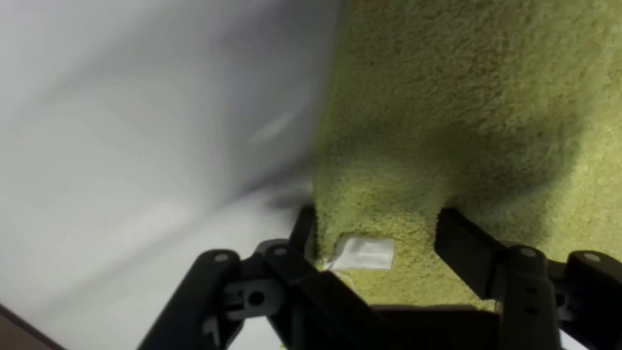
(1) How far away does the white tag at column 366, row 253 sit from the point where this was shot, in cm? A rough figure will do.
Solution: about 15 centimeters
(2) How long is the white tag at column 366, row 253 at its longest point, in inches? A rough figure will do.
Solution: about 1 inch
